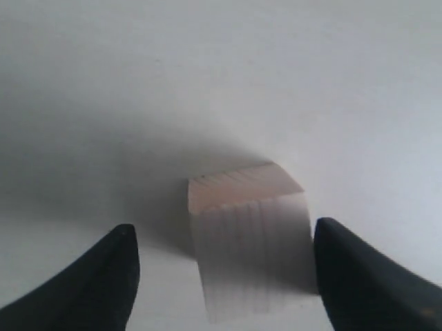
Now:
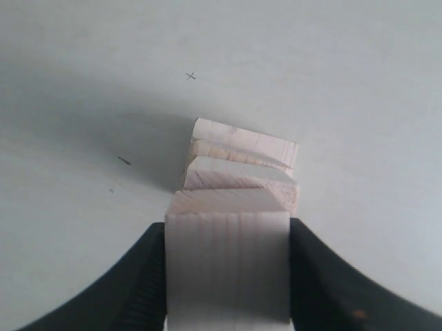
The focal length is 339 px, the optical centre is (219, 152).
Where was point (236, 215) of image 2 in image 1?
moved
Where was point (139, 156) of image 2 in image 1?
out of view
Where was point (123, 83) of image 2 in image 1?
out of view
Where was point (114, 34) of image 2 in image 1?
out of view
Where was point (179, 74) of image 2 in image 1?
out of view
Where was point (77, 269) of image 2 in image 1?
out of view
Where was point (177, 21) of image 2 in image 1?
out of view
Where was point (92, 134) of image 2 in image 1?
out of view
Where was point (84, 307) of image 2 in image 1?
on the gripper
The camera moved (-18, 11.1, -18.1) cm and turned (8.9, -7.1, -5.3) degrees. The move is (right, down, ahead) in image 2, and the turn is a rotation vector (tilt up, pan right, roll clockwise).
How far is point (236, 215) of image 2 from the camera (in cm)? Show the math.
Same point in image 1: it moved, so can't triangulate
Depth by eye ≈ 10.5 cm
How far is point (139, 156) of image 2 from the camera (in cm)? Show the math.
Same point in image 1: out of view, so can't triangulate
Depth by eye ≈ 33.7 cm
